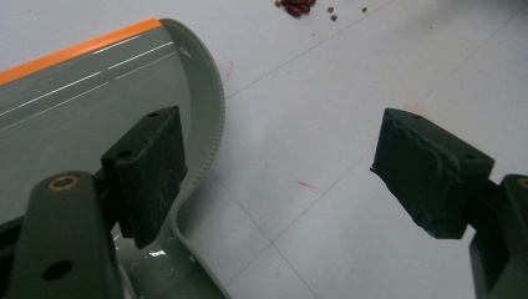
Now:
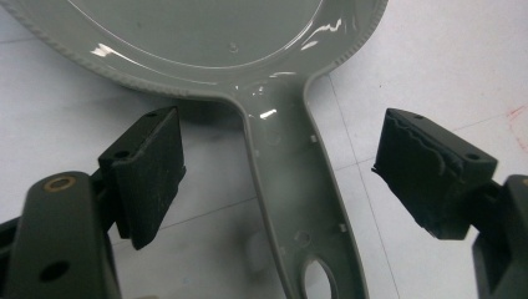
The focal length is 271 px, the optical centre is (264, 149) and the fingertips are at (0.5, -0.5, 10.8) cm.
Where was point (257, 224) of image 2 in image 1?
out of view
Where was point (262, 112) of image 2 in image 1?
[153, 251]
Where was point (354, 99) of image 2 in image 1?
[247, 187]
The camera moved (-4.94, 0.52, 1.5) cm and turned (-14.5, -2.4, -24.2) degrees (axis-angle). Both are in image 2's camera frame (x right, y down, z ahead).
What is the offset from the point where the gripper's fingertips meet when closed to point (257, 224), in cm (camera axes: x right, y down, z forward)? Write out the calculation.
Match in image 1: out of view, so can't triangulate
Depth ≈ 12.5 cm
Right of the camera = (x - centre x) × depth / focal length = (257 - 264) × 12.5 / 271 = -0.3 cm
Down from the camera = (y - centre y) × depth / focal length = (224 - 149) × 12.5 / 271 = 3.5 cm
From the fingertips = (right, down, depth) - fingertips = (-0.3, 3.5, 12.5) - (0.5, -0.5, 10.8) = (-0.8, 4.0, 1.7) cm
If I closed now, would that point be between the fingertips? no
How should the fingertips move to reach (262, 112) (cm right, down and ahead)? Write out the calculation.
Match in image 1: (153, 251)
Lens distortion: small
With the camera's turn undone = (153, 251) rotated by (14.5, 2.4, 24.2) degrees = (153, 131)
Disparity in x = 153 - 262 = -109 px
Pixels from centre = 153 - 264 = -111 px
Depth = (focal length × move right - pixels from centre × move ahead) / disparity = (271 × (-4.94) - (-111) × 1.5) / (-109) = (-1338.74 - (-166.5)) / (-109) = -1172.24 / (-109) = 10.8 cm
Right of the camera = (x - centre x) × depth / focal length = (262 - 264) × 10.8 / 271 = -0.1 cm
Down from the camera = (y - centre y) × depth / focal length = (112 - 149) × 10.8 / 271 = -1.5 cm
From the fingertips = (right, down, depth) - fingertips = (-0.1, -1.5, 10.8) - (0.5, -0.5, 10.8) = (-0.6, -1.0, 0.0) cm
If I closed now, would that point be between the fingertips? yes
